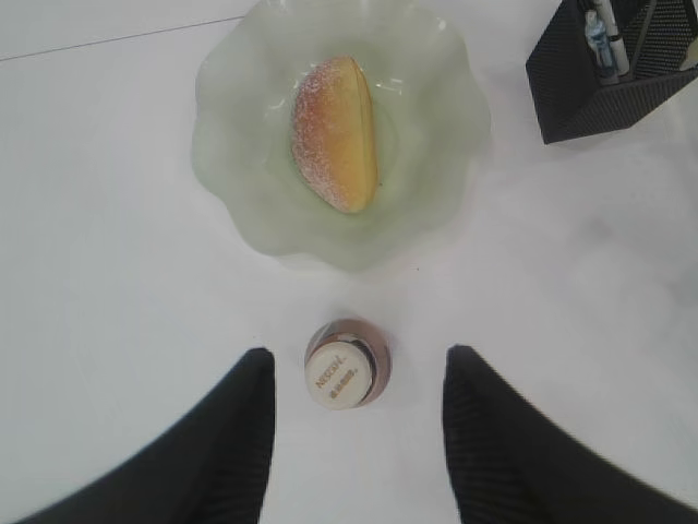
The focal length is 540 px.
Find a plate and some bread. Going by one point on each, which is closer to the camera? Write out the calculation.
Plate: pixel (430, 104), depth ≈ 42.8 cm
Bread: pixel (333, 146), depth ≈ 38.2 cm
Depths: 38.2 < 42.8
Answer: bread
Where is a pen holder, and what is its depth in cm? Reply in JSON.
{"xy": [575, 106], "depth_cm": 37.1}
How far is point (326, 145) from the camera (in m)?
0.382
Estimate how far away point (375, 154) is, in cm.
40.6
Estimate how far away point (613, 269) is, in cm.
42.2
